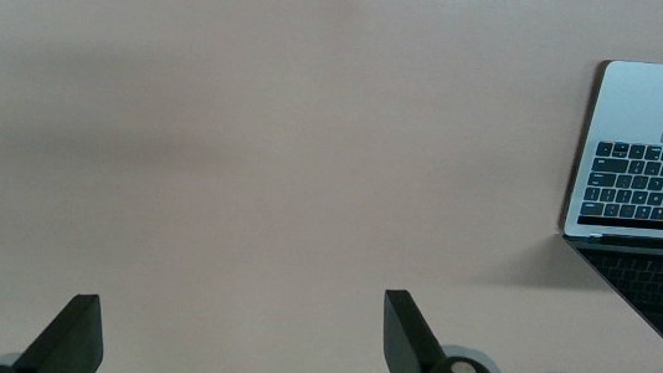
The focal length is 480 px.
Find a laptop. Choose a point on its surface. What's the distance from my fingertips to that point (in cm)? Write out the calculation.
Where the fingertips would meet: at (245, 302), depth ~ 16.4 cm
Laptop: at (617, 194), depth ~ 55.5 cm
Forward = object depth - fingertip depth = 55.5 - 16.4 = 39.1 cm
Right of the fingertips ~ 40.8 cm
Down from the fingertips ~ 2.5 cm
Distance = sqrt(forward**2 + right**2 + down**2) = sqrt(39.1**2 + 40.8**2 + 2.5**2) = 56.6 cm
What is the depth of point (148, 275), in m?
0.589
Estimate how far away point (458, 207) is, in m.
0.564
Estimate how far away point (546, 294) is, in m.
0.596
